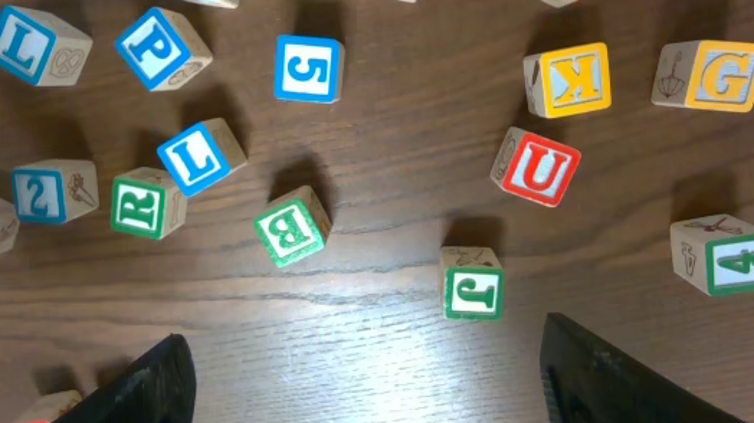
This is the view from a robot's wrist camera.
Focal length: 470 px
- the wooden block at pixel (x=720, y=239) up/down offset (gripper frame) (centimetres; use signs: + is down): 4.5
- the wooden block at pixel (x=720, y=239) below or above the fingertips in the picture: above
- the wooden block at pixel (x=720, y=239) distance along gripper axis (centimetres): 12.8
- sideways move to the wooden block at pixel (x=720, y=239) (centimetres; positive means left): -18.1
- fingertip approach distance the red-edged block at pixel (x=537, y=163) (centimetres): 14.1
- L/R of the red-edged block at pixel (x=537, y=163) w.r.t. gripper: right
